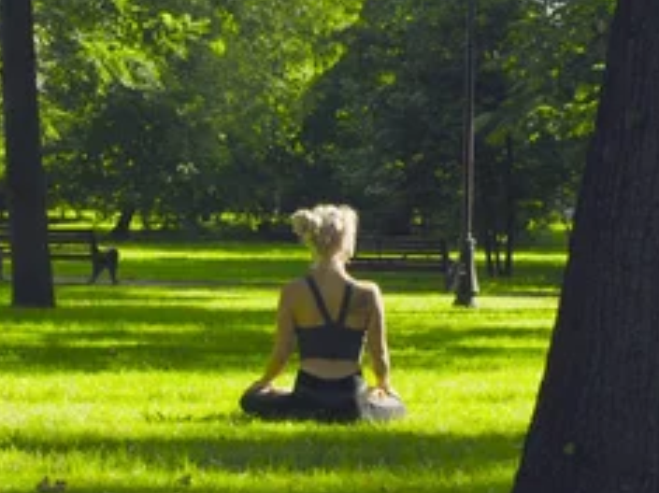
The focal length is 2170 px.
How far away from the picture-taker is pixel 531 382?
1769cm

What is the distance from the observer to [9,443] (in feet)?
39.1

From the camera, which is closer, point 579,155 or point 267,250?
point 579,155

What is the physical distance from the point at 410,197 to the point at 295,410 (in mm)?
36816

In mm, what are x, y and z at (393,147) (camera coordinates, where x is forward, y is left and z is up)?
(49363, -1457, 2259)

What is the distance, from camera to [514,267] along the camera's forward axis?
2229 inches

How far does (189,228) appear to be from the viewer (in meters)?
76.3

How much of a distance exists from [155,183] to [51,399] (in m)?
58.1

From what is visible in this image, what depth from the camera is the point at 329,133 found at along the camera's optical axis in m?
69.3

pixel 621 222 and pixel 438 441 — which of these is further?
pixel 438 441

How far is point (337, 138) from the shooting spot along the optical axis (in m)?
68.5

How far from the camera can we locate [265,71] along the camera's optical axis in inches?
2872

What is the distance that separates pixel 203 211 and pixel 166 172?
266 cm

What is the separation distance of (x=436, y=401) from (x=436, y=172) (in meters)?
34.6

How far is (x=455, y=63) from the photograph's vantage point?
48.3 meters

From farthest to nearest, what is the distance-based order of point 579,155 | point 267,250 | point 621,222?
point 267,250 > point 579,155 > point 621,222

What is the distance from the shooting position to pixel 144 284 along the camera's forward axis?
37.3 meters

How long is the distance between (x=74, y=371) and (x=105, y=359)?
4.36 feet

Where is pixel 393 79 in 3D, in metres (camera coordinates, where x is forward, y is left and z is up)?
(50.37, -1.49, 3.86)

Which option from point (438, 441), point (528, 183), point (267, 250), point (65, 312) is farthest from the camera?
point (267, 250)

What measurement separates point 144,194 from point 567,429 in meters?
65.6

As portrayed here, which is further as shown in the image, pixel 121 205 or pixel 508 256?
pixel 121 205

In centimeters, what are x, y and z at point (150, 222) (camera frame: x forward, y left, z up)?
(7817, 648, 86)
